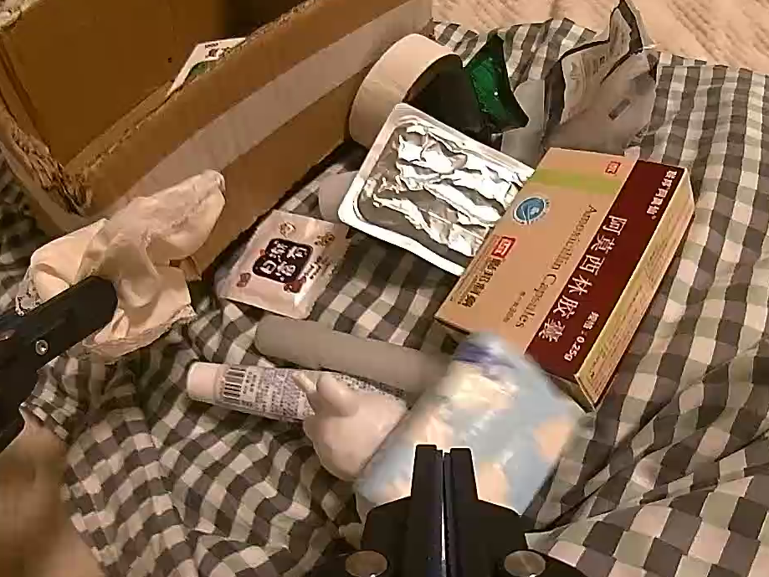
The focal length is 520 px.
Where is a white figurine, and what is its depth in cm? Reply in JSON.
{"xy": [348, 426], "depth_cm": 18.5}
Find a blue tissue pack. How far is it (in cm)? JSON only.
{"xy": [489, 419], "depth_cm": 16.5}
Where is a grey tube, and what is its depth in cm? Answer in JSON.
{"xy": [339, 352], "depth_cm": 24.0}
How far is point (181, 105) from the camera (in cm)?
18.4
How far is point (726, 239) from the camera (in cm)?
20.5
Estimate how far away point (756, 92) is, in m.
0.25
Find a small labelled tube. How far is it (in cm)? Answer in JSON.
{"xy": [246, 390], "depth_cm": 22.7}
